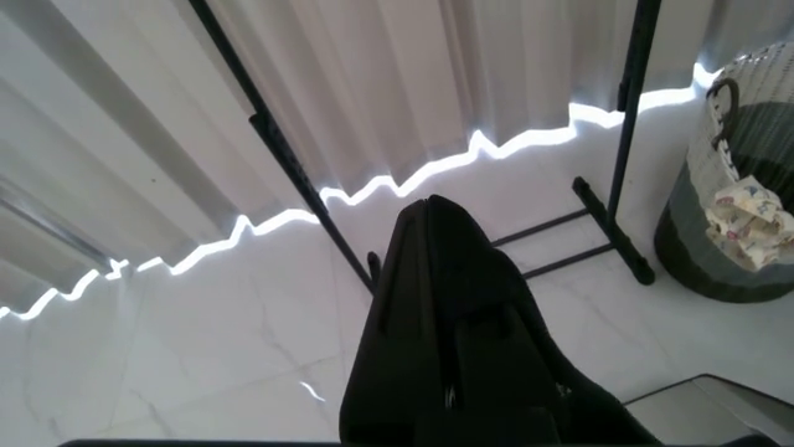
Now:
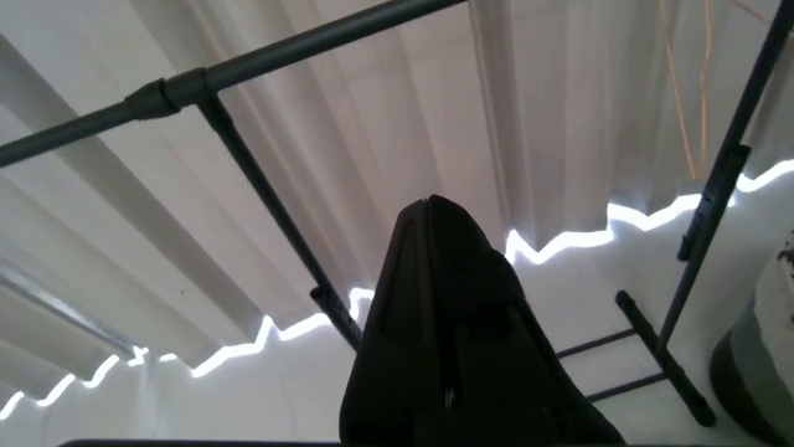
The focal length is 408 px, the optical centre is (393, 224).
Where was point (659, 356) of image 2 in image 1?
[607, 229]
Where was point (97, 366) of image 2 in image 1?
[77, 280]
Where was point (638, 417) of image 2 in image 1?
[587, 283]
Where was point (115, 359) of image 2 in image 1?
[95, 274]
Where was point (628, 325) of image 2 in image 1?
[581, 206]
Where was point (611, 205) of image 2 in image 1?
[573, 104]
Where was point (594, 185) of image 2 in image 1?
[551, 72]
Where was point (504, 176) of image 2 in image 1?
[459, 59]
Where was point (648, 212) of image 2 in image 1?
[609, 109]
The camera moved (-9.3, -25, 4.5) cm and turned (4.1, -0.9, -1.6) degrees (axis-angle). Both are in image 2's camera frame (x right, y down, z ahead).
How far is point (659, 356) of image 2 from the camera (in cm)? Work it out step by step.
Match in image 1: (607, 229)
Lens distortion: small
Without the rotation = (607, 229) rotated by (-4.1, 0.9, 1.6) degrees = (615, 265)
Shift in y = 265 - 356 = -91 px
Pixels from centre = 265 - 224 = 41 px
Depth = (focal length * move down - pixels from centre * move ahead) / shift = (408 * (-25) - 41 * 4.5) / (-91) = (-10200 - 184.5) / (-91) = -10384.5 / (-91) = 114.1 cm
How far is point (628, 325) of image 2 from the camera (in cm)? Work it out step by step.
Match in image 1: (581, 206)
Lens distortion: small
Without the rotation = (581, 206) rotated by (-4.1, 0.9, 1.6) degrees = (589, 241)
Shift in y = 241 - 325 = -84 px
Pixels from centre = 241 - 224 = 17 px
Depth = (focal length * move down - pixels from centre * move ahead) / shift = (408 * (-25) - 17 * 4.5) / (-84) = (-10200 - 76.5) / (-84) = -10276.5 / (-84) = 122.3 cm
